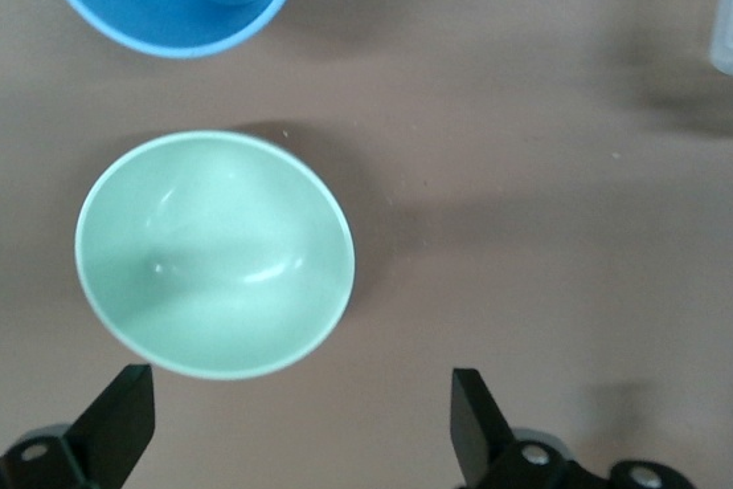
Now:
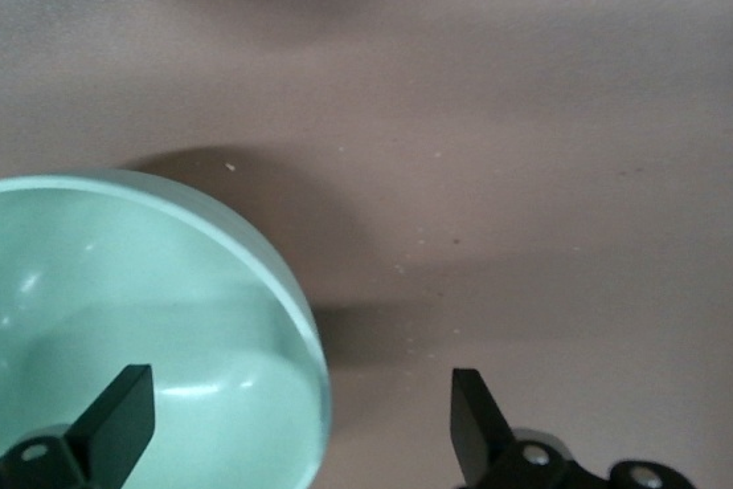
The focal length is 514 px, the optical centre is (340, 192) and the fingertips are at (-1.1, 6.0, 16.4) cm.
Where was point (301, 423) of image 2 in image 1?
[332, 291]
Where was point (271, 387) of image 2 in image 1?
[312, 270]
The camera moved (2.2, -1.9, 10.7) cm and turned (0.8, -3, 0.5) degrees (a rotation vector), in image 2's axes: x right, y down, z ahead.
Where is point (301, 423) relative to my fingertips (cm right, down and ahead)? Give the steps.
In image 1: (332, 291)
Lens distortion: small
Corrected for the turn = (332, 291) rotated by (-0.8, 3, -0.5) degrees = (360, 298)
Disparity in y = 298 - 423 = -125 px
Pixels from centre = 298 - 192 = 106 px
Depth = (focal length * move down - pixels from centre * move ahead) / disparity = (514 * (-1.9) - 106 * 10.7) / (-125) = (-976.6 - 1134.2) / (-125) = -2110.8 / (-125) = 16.9 cm
Right of the camera = (x - centre x) * depth / focal length = (301 - 340) * 16.9 / 514 = -1.3 cm
Down from the camera = (y - centre y) * depth / focal length = (423 - 192) * 16.9 / 514 = 7.6 cm
From the fingertips = (right, down, depth) - fingertips = (-1.3, 7.6, 16.9) - (-1.1, 6.0, 16.4) = (-0.2, 1.6, 0.5) cm
Between the fingers? maybe
